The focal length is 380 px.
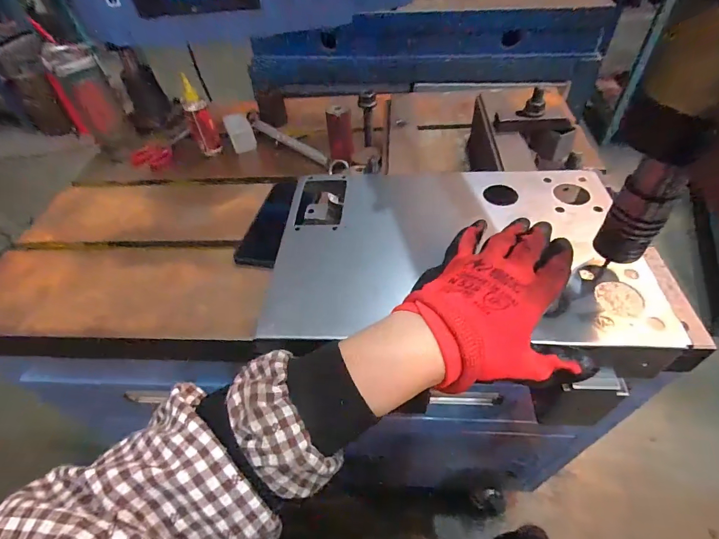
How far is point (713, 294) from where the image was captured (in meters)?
1.207

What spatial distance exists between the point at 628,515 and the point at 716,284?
783 mm

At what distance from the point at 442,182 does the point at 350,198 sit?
9.6 centimetres

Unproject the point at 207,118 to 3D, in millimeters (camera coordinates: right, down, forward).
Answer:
(-267, -265, 663)

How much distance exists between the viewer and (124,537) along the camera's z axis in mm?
164

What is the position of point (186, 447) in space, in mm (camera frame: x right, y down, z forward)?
(-91, 93, 199)

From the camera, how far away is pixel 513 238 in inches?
11.59

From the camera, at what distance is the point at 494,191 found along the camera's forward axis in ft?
1.213

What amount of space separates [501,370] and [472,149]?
50.4cm

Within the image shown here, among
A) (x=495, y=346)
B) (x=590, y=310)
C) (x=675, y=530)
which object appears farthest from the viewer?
(x=675, y=530)

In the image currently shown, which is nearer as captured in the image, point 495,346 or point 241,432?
point 241,432

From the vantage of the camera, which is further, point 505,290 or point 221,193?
point 221,193

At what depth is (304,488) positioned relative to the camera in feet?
0.717

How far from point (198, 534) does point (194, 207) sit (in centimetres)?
53.4

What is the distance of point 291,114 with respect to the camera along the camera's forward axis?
0.767m

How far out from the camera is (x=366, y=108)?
20.74 inches

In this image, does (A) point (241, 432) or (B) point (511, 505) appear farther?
(B) point (511, 505)

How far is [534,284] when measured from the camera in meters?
0.247

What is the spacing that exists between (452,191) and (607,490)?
0.988 meters

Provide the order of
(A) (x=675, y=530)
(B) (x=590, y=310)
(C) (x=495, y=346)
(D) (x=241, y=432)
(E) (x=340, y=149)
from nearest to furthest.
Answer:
(D) (x=241, y=432), (C) (x=495, y=346), (B) (x=590, y=310), (E) (x=340, y=149), (A) (x=675, y=530)

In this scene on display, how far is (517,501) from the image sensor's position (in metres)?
0.947

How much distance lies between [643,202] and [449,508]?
3.099ft

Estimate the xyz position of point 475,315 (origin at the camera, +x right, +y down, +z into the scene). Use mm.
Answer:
(71, 28, 229)
